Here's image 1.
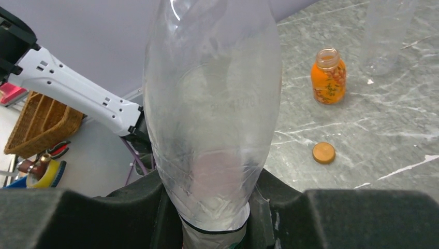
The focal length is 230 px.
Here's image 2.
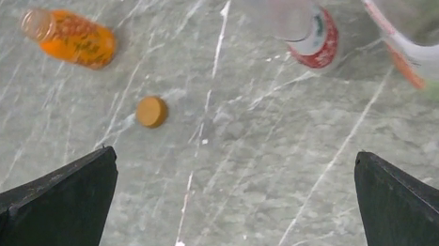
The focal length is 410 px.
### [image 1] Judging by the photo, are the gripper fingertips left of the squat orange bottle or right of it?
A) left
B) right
A) left

